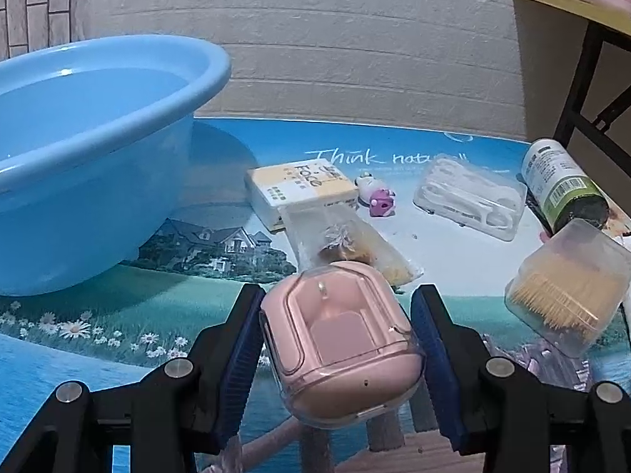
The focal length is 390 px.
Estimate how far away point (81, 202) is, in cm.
13.4
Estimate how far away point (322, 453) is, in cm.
12.3
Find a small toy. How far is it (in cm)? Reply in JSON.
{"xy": [376, 196], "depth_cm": 25.6}
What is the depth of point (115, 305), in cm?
16.7
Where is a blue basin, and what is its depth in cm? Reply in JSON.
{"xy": [35, 170], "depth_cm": 9.8}
